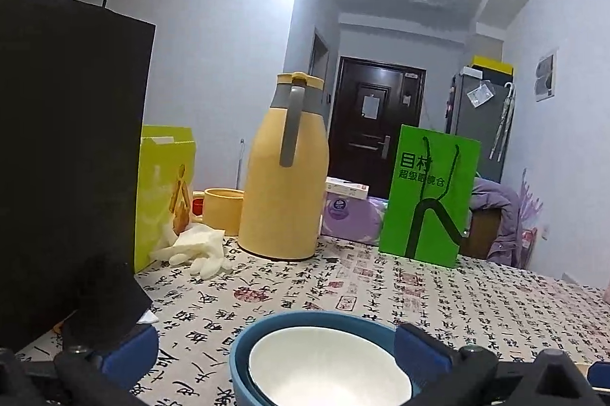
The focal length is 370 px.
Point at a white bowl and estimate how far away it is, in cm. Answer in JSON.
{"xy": [323, 376], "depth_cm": 23.9}
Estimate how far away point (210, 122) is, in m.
3.02
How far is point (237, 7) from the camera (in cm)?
272.9
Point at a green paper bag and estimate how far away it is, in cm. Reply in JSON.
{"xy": [425, 220], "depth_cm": 71.5}
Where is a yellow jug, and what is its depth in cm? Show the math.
Location: (288, 160)
Edges: (276, 259), (298, 72)
Size in the image = √((298 - 276)² + (259 - 72)²) = 188 px
Physical size ≈ 31.1 cm
Depth = focal length · physical size / size in the image = 370 · 31.1 / 188 = 61.2 cm
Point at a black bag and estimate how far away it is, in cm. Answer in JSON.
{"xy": [30, 87], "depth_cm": 23.7}
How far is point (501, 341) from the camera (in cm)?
41.9
